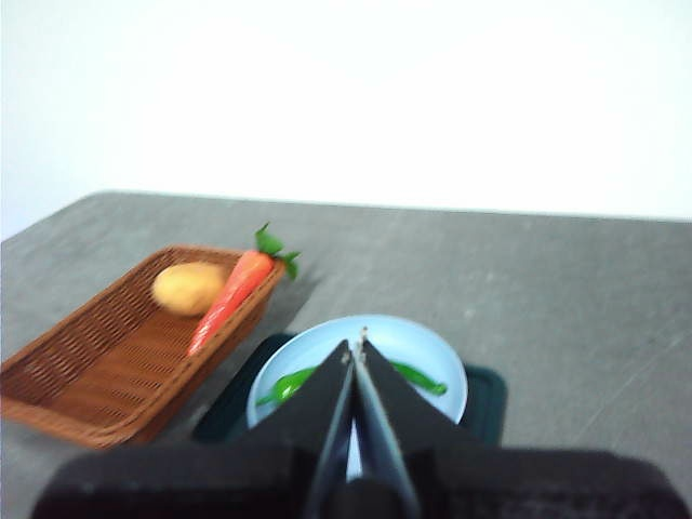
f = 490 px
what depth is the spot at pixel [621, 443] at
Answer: about 15.8 inches
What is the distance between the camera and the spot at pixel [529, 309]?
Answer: about 22.0 inches
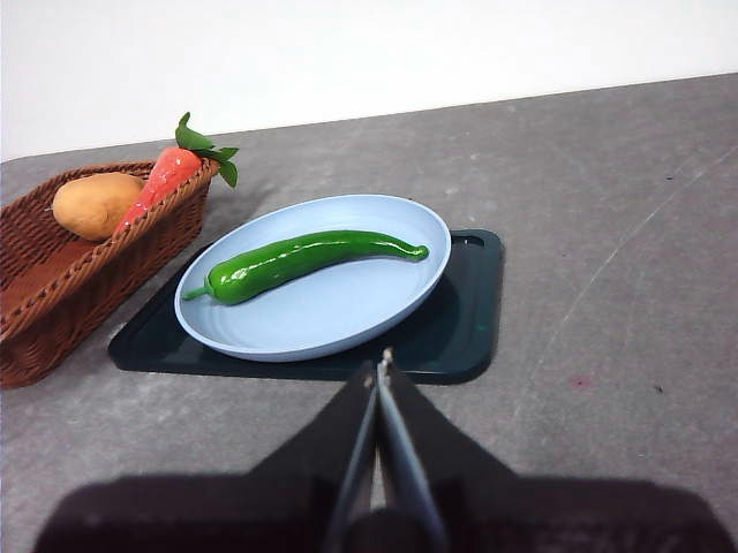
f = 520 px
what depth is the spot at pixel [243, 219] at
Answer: about 20.7 inches
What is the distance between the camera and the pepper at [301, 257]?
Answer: about 15.1 inches
